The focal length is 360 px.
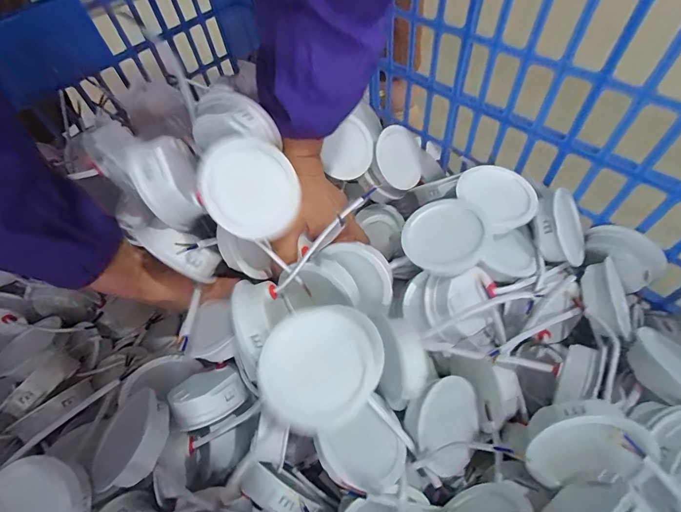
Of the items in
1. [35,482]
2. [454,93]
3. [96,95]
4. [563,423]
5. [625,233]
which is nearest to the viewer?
[563,423]

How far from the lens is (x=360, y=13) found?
0.27 meters

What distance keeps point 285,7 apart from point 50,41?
0.34 m

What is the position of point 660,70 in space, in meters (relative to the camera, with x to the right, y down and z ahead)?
(0.212, -0.123, 0.237)

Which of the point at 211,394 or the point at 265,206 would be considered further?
the point at 211,394

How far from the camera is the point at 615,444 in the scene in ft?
0.68

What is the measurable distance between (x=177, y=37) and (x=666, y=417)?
682 millimetres

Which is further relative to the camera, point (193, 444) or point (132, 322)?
point (132, 322)

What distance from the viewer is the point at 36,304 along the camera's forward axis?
40.4 centimetres

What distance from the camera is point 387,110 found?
46.1 cm

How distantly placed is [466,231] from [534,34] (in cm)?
16.0

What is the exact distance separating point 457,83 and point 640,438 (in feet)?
1.05

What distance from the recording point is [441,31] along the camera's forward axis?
1.091 feet

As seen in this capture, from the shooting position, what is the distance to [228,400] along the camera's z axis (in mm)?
293

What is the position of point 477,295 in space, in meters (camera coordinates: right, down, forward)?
(0.117, 0.034, 0.306)

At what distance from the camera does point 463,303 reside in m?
0.30

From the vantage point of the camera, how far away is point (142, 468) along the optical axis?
0.26 metres

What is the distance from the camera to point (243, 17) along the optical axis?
1.782ft

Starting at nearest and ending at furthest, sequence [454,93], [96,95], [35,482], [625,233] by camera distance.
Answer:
[35,482] → [625,233] → [454,93] → [96,95]

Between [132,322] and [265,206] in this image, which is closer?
[265,206]

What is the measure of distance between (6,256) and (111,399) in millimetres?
151

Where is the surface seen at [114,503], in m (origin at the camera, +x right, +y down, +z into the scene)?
(-0.167, 0.182, 0.263)
